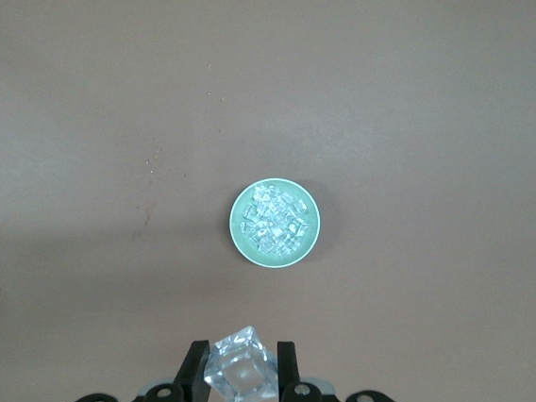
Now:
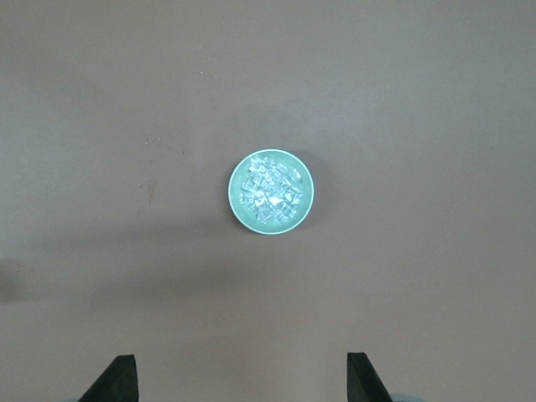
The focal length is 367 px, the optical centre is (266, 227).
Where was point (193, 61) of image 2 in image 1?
[201, 82]
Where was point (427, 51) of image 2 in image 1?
[443, 86]
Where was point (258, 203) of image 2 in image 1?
[260, 233]
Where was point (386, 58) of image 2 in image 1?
[401, 90]
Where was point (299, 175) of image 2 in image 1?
[305, 207]
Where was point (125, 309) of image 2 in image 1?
[112, 337]
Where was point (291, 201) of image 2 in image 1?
[295, 233]
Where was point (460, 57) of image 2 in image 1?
[478, 94]
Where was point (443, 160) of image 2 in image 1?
[455, 199]
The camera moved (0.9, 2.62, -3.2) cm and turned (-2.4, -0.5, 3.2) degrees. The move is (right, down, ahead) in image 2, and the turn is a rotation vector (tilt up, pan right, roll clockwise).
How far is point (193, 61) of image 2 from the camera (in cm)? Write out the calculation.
Same point in image 1: (201, 82)
Lens distortion: small
With the camera's turn undone = (201, 82) rotated by (2.4, 0.5, -3.2) degrees = (195, 68)
Shift in y = 68 - 61 = 7 px, too small to triangulate
Estimated depth ~ 58.8 cm
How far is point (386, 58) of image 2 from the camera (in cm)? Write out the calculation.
Same point in image 1: (401, 90)
Lens distortion: small
With the camera's turn undone = (401, 90) rotated by (2.4, 0.5, -3.2) degrees = (399, 64)
Shift in x = 399 - 386 = 13 px
Pixels from centre = 399 - 266 = 133 px
Depth = (focal length * move right - pixels from centre * move ahead) / shift = (367 * 0.9 - 133 * (-3.2)) / 13 = (330.3 - (-425.6)) / 13 = 755.9 / 13 = 58.1 cm
